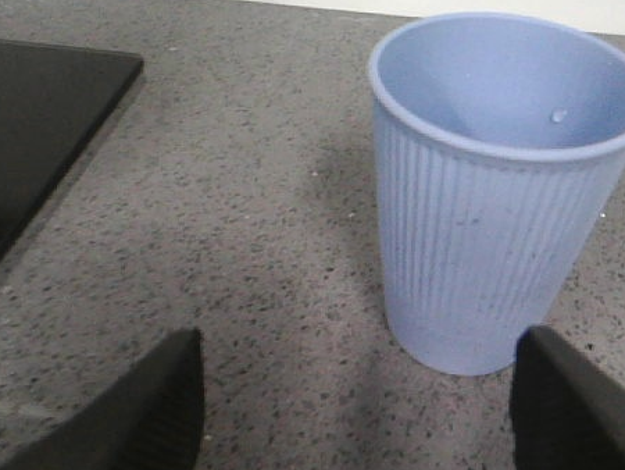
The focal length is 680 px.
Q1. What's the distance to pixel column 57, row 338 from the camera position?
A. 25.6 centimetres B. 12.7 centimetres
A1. A

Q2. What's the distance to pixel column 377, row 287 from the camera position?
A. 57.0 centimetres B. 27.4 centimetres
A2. B

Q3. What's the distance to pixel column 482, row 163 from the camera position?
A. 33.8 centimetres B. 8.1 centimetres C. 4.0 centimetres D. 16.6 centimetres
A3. D

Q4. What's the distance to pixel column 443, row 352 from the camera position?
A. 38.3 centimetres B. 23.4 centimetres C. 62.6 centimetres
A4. B

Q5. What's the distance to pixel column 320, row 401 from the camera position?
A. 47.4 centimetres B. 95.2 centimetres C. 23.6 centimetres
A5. C

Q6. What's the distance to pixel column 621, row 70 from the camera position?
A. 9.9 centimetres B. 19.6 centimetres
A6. B

